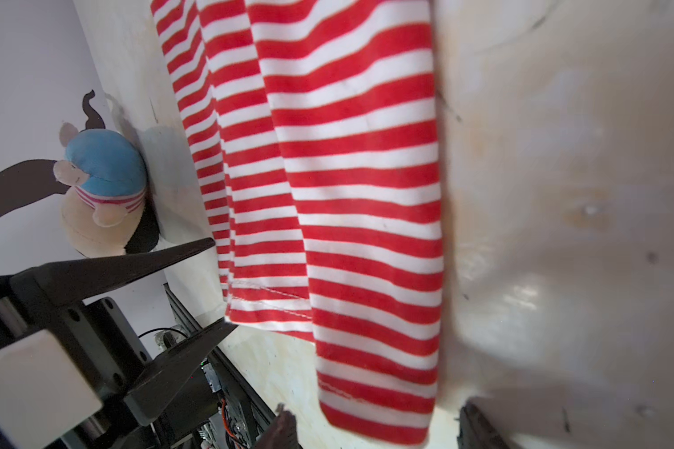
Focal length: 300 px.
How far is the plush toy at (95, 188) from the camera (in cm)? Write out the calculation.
Actual size ≈ 9.6 cm
Endpoints: (66, 193), (146, 180)
Apparent size = √((146 − 66)² + (193 − 180)²) = 81 px
Distance from the camera = focal length × actual size / apparent size = 300 × 9.6 / 81 = 35.6 cm
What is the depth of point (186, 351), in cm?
18.3
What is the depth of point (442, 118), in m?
0.07
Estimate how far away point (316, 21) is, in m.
0.08
